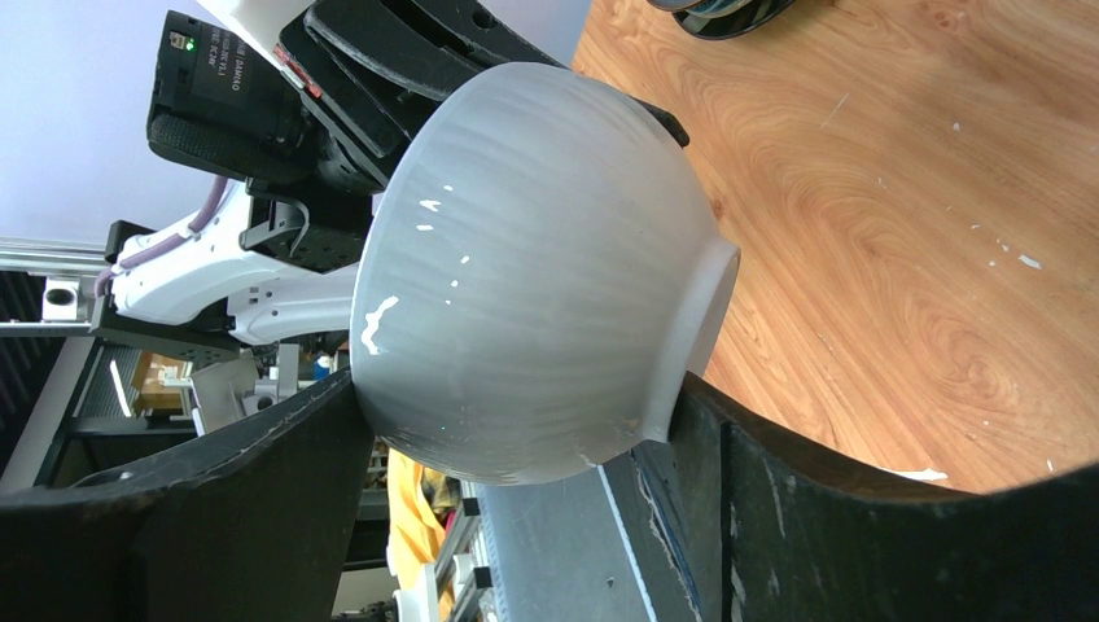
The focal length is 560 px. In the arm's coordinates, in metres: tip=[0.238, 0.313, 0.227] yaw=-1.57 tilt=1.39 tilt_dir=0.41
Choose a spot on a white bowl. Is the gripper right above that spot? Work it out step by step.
White bowl: at (547, 271)
Going straight down, the gripper lands at: (988, 396)
Gap right in the picture ≈ 0.043 m (measured in the arm's xy plane; from this camera angle, the point appears left of the landing spot)
Gap up in the picture ≈ 0.015 m
Picture right, in the arm's axes = (cos(yaw), sin(yaw)) = (cos(-1.57), sin(-1.57)) = (0.001, -1.000)
Picture up, in the arm's axes = (-sin(yaw), cos(yaw)) = (1.000, 0.001)
Move = gap right · picture right + gap up · picture up = 0.043 · (0.001, -1.000) + 0.015 · (1.000, 0.001) = (0.015, -0.043) m
Target = tip + move = (0.238, 0.313) + (0.015, -0.043) = (0.253, 0.270) m
Length of the move = √(0.015² + (-0.043)²) = 0.046 m
Lined up (within 0.02 m)? 0.046 ≥ 0.02, so no
